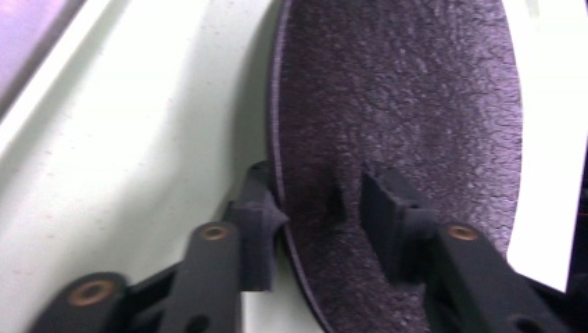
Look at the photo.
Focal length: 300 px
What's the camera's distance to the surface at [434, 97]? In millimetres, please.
156 millimetres
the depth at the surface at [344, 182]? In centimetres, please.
10.5 centimetres
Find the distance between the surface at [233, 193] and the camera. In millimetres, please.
96 millimetres
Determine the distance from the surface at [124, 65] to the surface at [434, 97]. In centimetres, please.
14.1 centimetres
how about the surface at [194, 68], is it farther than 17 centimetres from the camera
nope
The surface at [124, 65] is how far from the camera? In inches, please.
3.2 inches
